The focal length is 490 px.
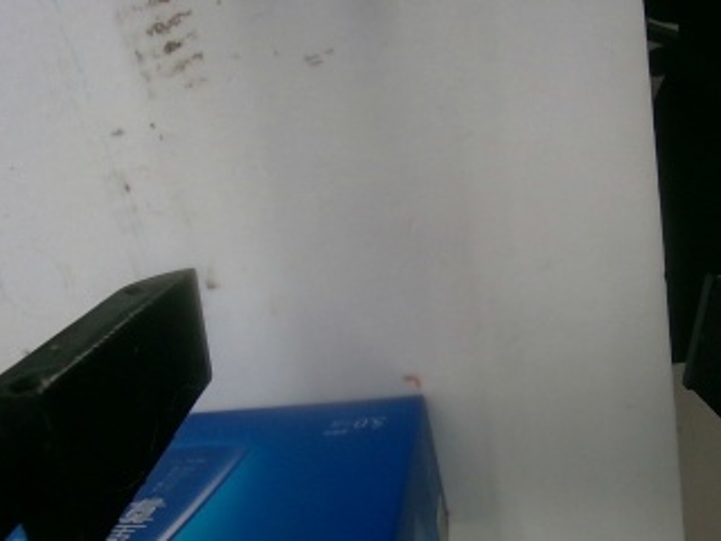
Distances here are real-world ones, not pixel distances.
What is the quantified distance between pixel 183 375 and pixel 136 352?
1.5 centimetres

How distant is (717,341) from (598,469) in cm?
24.6

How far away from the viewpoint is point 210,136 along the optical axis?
0.285m

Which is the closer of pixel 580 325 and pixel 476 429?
pixel 580 325

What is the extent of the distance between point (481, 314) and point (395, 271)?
5.5cm

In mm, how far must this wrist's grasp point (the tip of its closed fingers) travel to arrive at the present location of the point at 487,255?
163

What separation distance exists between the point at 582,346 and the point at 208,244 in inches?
8.93

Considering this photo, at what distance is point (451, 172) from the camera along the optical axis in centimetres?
25.9

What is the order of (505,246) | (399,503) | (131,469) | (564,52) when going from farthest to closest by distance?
(505,246) > (564,52) > (399,503) > (131,469)

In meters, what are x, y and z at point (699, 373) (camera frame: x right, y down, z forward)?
(0.062, 0.019, 0.084)

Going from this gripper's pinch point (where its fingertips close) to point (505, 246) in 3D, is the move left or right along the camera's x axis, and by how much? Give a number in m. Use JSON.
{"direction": "right", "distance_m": 0.061}

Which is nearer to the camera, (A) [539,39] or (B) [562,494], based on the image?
(A) [539,39]

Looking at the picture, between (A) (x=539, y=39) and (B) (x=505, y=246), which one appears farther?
(B) (x=505, y=246)

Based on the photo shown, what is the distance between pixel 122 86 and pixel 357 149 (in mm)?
141

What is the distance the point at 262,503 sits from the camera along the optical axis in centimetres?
22.4

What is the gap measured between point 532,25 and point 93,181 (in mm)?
266

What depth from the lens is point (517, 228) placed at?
0.848 feet

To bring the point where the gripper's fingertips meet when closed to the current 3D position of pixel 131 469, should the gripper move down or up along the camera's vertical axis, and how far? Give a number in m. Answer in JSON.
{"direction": "down", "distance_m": 0.022}

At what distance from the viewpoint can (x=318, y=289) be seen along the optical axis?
0.294 meters

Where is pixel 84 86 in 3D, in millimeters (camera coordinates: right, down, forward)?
(-159, -106, 294)

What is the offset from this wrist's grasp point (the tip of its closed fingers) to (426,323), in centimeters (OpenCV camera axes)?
(2.1, 2.3, 17.1)

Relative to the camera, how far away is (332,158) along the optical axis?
272 millimetres

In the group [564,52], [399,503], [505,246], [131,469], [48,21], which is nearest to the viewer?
[131,469]

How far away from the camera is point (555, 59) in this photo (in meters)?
0.233

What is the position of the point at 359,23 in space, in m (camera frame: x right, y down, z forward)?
(0.000, -0.126, 0.251)

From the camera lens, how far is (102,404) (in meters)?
0.069

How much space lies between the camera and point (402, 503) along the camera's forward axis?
0.683 ft
